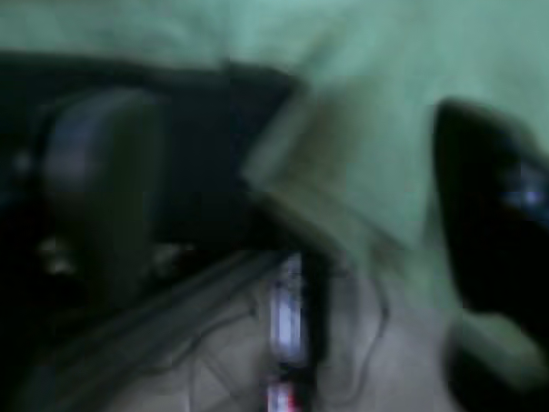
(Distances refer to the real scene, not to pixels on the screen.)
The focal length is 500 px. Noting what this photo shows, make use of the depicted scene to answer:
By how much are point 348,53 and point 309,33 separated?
0.020m

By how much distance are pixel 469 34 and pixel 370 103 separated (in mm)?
50

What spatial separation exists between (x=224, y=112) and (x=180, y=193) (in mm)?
43

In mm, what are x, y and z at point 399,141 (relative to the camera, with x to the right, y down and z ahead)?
(54, -28, 212)

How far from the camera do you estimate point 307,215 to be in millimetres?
223

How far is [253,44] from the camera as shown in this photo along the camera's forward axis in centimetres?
22.3

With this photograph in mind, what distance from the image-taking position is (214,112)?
224 millimetres

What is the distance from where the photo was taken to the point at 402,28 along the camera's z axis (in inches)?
8.19

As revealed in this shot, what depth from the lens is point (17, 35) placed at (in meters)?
0.261

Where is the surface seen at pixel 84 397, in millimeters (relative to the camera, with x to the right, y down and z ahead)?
(-135, 136, 369)

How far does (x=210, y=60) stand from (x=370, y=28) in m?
0.077

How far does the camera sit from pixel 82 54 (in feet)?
0.836

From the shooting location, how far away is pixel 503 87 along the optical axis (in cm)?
20.0

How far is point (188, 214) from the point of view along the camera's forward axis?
0.233 metres

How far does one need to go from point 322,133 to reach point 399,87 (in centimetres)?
3.9

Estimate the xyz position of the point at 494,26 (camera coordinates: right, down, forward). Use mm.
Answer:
(92, -75, 200)

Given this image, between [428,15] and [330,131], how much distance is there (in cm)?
6.4

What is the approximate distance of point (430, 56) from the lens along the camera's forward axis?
0.679ft
